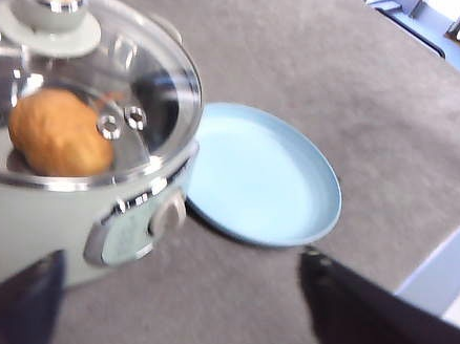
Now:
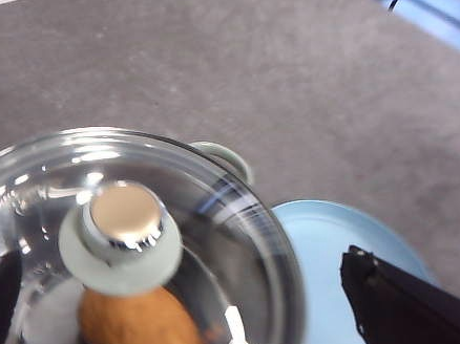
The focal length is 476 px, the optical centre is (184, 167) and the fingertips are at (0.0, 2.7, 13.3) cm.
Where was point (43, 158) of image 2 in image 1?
out of view
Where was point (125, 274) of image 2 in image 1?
[46, 41]
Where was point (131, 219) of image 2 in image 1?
out of view
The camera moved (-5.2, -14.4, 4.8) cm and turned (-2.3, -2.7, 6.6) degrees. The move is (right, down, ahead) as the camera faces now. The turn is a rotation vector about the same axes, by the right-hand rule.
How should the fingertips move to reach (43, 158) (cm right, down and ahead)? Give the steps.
In image 1: out of view, so can't triangulate
Estimated depth ≈ 35.1 cm
Right of the camera = (x − centre x) × depth / focal length = (43 − 184) × 35.1 / 476 = -10.4 cm
Down from the camera = (y − centre y) × depth / focal length = (158 − 167) × 35.1 / 476 = -0.7 cm
Offset = (right, down, depth) − fingertips = (-10.4, -0.7, 35.1) − (0.0, 2.7, 13.3) = (-10.4, -3.4, 21.8) cm
Would closing now pinch that exact spot? no
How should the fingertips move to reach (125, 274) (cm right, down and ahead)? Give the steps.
In image 1: (46, 41)
Lens distortion: small
Without the rotation = (46, 41) rotated by (2.3, 2.7, -6.6) degrees = (54, 38)
Shift in y = 38 − 274 = -236 px
Pixels from centre = 38 − 167 = -129 px
Depth = (focal length × move down − pixels from centre × move ahead) / shift = (476 × (-14.4) − (-129) × 4.8) / (-236) = (-6854.4 − (-619.2)) / (-236) = -6235.2 / (-236) = 26.4 cm
Right of the camera = (x − centre x) × depth / focal length = (125 − 184) × 26.4 / 476 = -3.3 cm
Down from the camera = (y − centre y) × depth / focal length = (274 − 167) × 26.4 / 476 = 5.9 cm
Offset = (right, down, depth) − fingertips = (-3.3, 5.9, 26.4) − (0.0, 2.7, 13.3) = (-3.3, 3.2, 13.1) cm
Would closing now pinch that exact spot? no
